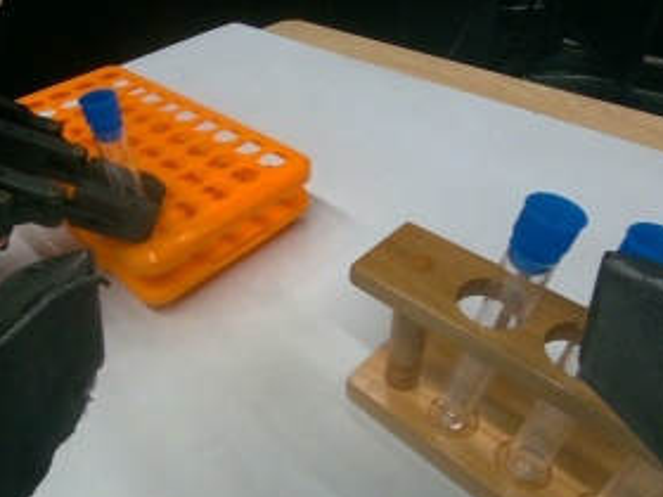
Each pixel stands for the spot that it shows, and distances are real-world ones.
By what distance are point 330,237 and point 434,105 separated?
19.8 centimetres

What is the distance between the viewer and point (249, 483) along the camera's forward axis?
211mm

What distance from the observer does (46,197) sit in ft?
0.694

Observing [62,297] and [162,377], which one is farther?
[162,377]

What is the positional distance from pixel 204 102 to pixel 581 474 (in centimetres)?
41.3

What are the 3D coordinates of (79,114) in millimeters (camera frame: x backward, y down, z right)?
(-366, -100, -188)

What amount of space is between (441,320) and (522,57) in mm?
1923

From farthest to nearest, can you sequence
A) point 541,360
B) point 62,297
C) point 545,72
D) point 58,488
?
1. point 545,72
2. point 58,488
3. point 541,360
4. point 62,297

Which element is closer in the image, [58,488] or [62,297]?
[62,297]

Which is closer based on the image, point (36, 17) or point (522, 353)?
point (522, 353)

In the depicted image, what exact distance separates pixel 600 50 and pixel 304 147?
169.0 cm

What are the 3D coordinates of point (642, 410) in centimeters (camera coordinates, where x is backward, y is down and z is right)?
(-8.0, 2.4, 4.6)

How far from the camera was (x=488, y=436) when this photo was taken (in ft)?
0.689

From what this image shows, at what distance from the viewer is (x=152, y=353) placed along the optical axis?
10.21 inches

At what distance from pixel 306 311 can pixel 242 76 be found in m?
0.326

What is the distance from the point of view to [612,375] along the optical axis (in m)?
0.086

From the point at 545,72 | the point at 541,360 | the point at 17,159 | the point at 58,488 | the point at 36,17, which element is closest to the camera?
the point at 541,360

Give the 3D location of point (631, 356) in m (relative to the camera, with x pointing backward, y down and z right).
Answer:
(-0.082, 0.016, 0.045)

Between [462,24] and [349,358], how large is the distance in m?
1.451

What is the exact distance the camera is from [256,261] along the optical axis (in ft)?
1.018

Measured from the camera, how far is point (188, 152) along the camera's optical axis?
0.320m

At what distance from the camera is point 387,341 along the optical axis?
0.246 metres

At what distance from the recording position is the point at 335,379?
249 millimetres
